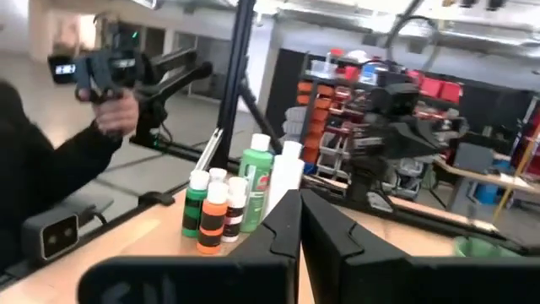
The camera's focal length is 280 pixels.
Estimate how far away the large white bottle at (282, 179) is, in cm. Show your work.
Physical size: about 4.9 cm
Edge pixels: (270, 177), (300, 183)
Size in the image = sqrt((300 - 270)^2 + (183 - 177)^2) = 31 px
Depth = focal length * physical size / size in the image = 280 * 4.9 / 31 = 44.3 cm
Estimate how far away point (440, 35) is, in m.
4.051
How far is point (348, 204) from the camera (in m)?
0.649
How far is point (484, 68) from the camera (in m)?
3.923
